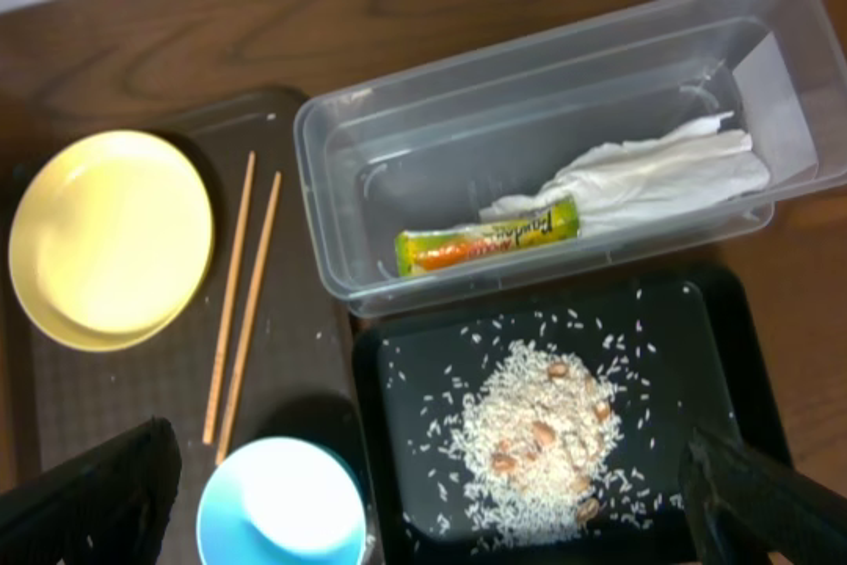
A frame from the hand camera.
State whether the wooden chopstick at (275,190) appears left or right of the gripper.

left

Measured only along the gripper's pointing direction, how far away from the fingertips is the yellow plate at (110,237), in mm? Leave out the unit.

342

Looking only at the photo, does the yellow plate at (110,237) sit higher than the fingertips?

Yes

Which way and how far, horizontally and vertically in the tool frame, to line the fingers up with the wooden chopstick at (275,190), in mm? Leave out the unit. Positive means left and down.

(124, 37)

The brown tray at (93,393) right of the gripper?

No

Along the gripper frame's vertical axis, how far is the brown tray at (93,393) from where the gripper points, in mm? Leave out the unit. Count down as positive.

190

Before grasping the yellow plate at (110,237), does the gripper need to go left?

Yes

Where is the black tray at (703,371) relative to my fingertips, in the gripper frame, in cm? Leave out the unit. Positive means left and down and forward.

(-19.9, 13.8, 23.1)

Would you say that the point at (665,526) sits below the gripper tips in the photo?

Yes

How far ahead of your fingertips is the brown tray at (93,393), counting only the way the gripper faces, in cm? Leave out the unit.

27.2

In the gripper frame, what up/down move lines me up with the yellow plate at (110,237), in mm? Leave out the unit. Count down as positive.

78

